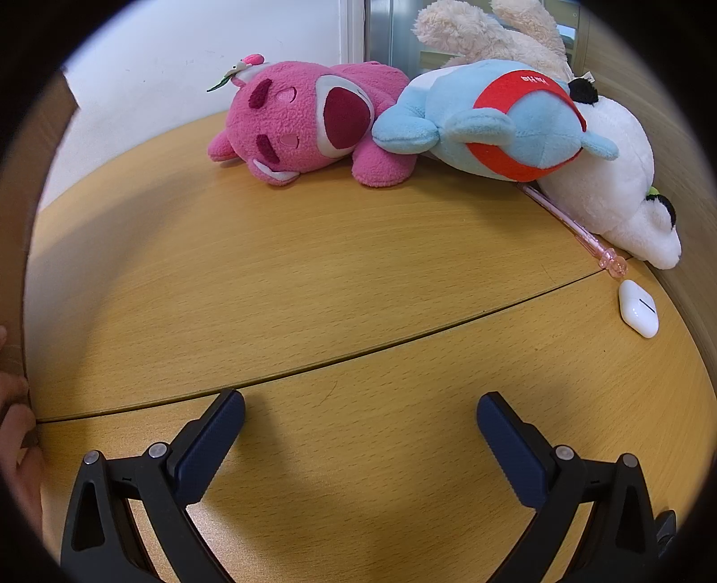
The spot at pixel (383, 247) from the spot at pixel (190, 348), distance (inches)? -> 4.6 in.
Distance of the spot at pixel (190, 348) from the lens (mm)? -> 117 mm.
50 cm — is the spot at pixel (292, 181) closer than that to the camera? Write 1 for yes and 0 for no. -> 1
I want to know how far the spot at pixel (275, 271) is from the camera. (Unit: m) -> 0.143 m.
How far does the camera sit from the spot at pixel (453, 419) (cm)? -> 10.2 cm.
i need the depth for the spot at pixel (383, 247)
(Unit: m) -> 0.152 m.
